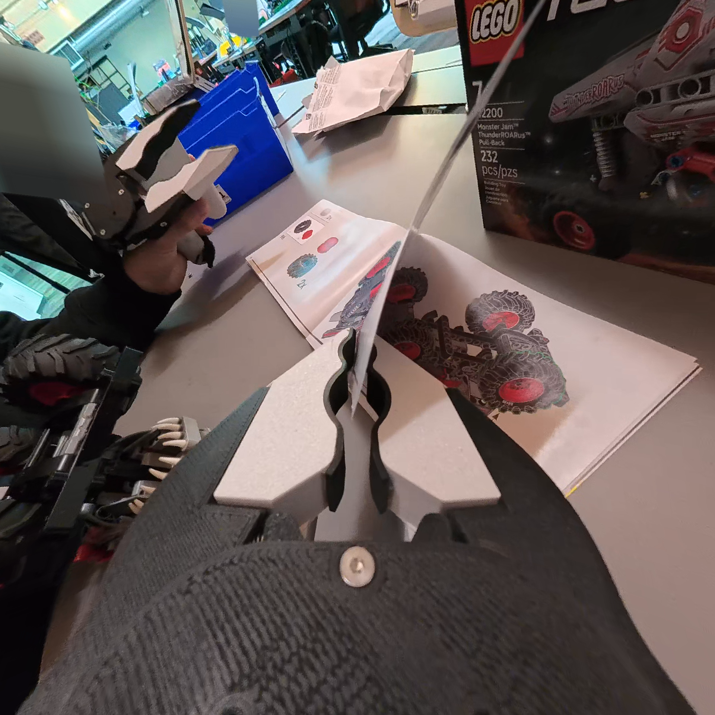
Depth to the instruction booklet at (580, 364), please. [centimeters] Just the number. 15.4
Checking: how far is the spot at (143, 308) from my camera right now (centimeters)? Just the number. 35.6
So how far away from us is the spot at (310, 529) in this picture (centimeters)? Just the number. 16.5
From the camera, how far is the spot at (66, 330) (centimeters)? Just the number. 33.6
